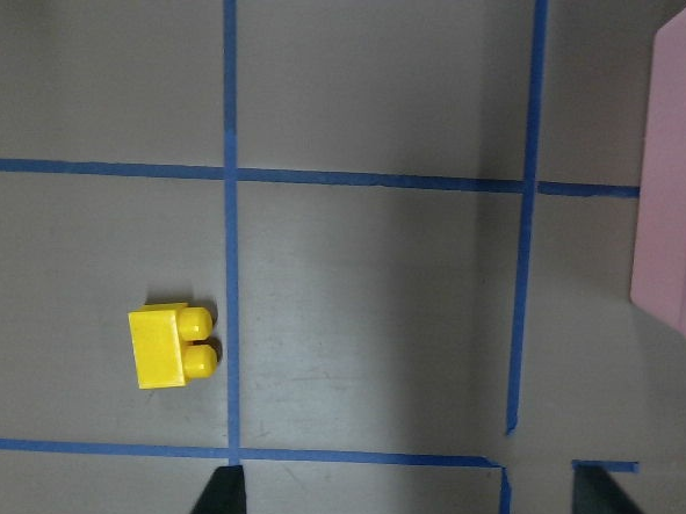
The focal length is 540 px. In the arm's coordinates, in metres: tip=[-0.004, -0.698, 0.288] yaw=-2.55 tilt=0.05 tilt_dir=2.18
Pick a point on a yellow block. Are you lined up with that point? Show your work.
Yellow block: pixel (165, 330)
Spot straight below the gripper: (385, 293)
Offset right in the image ≈ -0.175 m
Offset up in the image ≈ -0.021 m
Image right, in the arm's axes = (cos(yaw), sin(yaw)) = (cos(-2.55), sin(-2.55)) = (-0.830, -0.558)
Image up, in the arm's axes = (-sin(yaw), cos(yaw)) = (0.558, -0.830)
Move = offset right × image right + offset up × image up = -0.175 × (-0.830, -0.558) + (-0.021) × (0.558, -0.830) = (0.134, 0.115) m
New position = tip + move = (-0.004, -0.698) + (0.134, 0.115) = (0.130, -0.583) m
Length of the move = √(0.134² + 0.115²) = 0.177 m
Lined up (within 0.02 m)? 0.177 ≥ 0.02, so no
